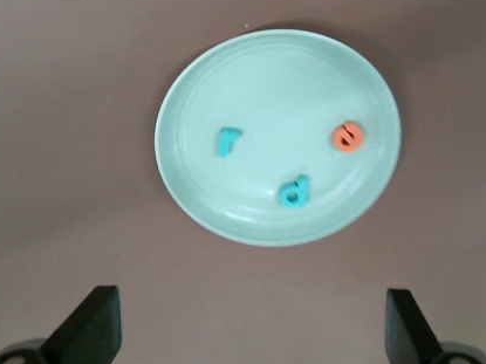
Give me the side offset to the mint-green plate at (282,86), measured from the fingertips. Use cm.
About 0.9 cm right.

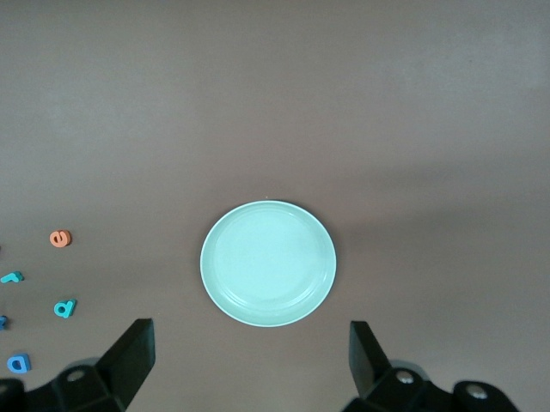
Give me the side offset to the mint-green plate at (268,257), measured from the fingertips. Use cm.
About 0.1 cm right.

